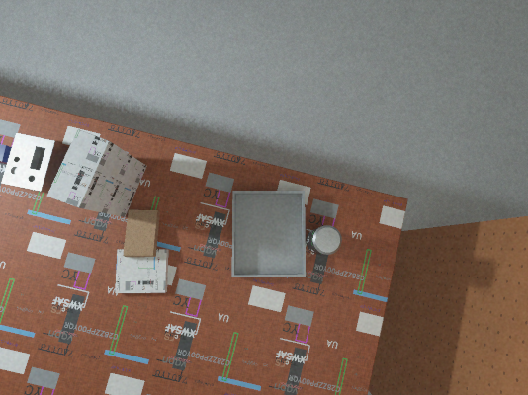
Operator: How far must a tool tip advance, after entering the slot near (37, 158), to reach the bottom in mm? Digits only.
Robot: 19
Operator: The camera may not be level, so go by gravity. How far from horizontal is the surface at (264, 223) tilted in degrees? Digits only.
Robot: 0
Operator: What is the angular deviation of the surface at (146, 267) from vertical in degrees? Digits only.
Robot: 90
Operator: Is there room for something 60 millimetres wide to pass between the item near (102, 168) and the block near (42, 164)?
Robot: yes
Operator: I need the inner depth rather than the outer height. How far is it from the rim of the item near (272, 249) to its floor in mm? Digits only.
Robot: 27
